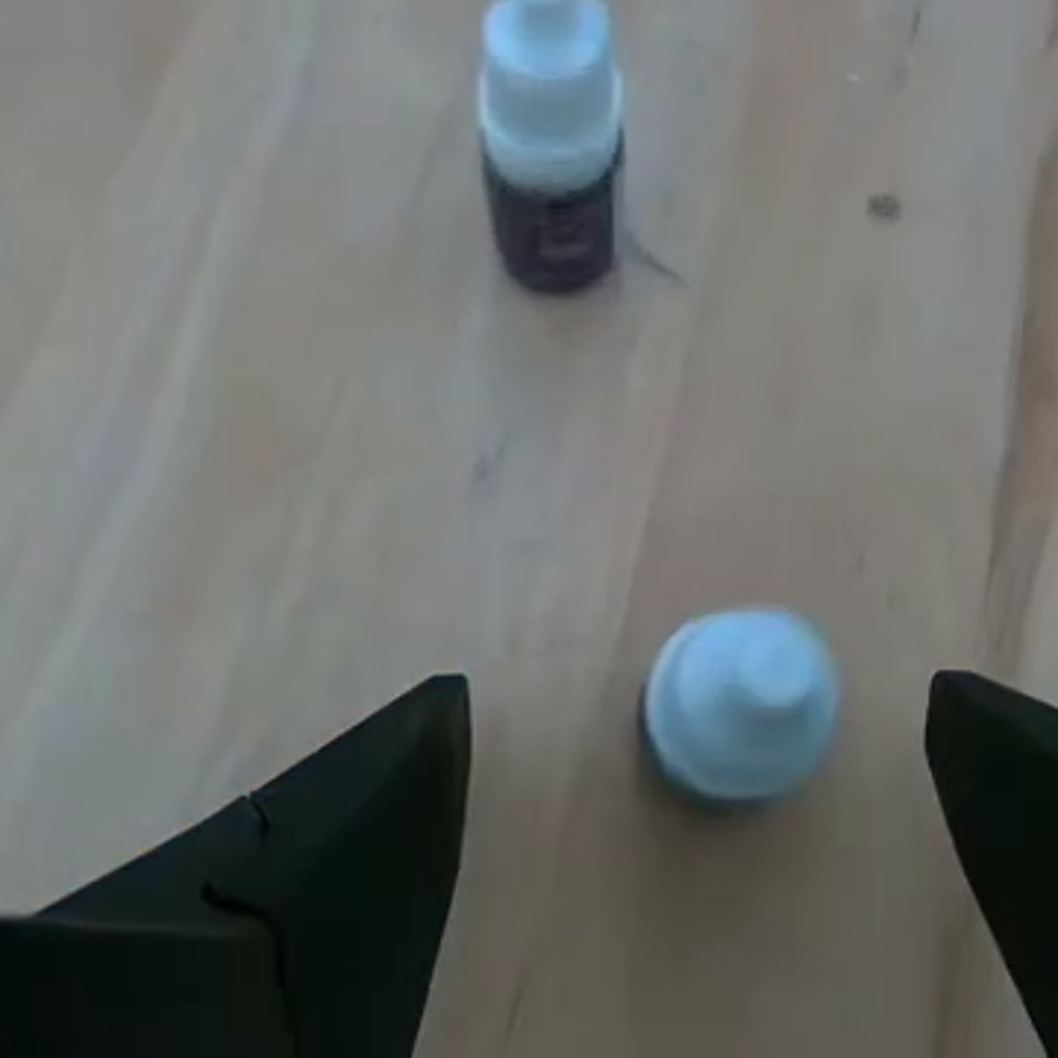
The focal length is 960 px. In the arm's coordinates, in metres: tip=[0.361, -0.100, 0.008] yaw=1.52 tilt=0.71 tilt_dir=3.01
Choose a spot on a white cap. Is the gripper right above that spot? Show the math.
White cap: pixel (739, 689)
Where the gripper would land: (695, 705)
Gap right in the picture ≈ -0.001 m
Gap up in the picture ≈ -0.003 m
Picture right, in the arm's axes = (cos(yaw), sin(yaw)) = (cos(1.52), sin(1.52)) = (0.051, 0.999)
Picture up, in the arm's axes = (-sin(yaw), cos(yaw)) = (-0.999, 0.051)
Move = gap right · picture right + gap up · picture up = -0.001 · (0.051, 0.999) + (-0.003) · (-0.999, 0.051) = (0.003, -0.001) m
Target = tip + move = (0.361, -0.100) + (0.003, -0.001) = (0.364, -0.101) m
Length of the move = √(0.003² + (-0.001)²) = 0.003 m
Lined up (within 0.02 m)? 0.003 < 0.02, so yes
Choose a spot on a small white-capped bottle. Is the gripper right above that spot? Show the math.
Small white-capped bottle: pixel (551, 98)
Where the gripper would land: (695, 705)
Gap right in the picture ≈ -0.018 m
Gap up in the picture ≈ 0.065 m
Picture right, in the arm's axes = (cos(yaw), sin(yaw)) = (cos(1.52), sin(1.52)) = (0.051, 0.999)
Picture up, in the arm's axes = (-sin(yaw), cos(yaw)) = (-0.999, 0.051)
Move = gap right · picture right + gap up · picture up = -0.018 · (0.051, 0.999) + 0.065 · (-0.999, 0.051) = (-0.066, -0.015) m
Target = tip + move = (0.361, -0.100) + (-0.066, -0.015) = (0.295, -0.115) m
Length of the move = √((-0.066)² + (-0.015)²) = 0.068 m
Lined up (within 0.02 m)? 0.068 ≥ 0.02, so no
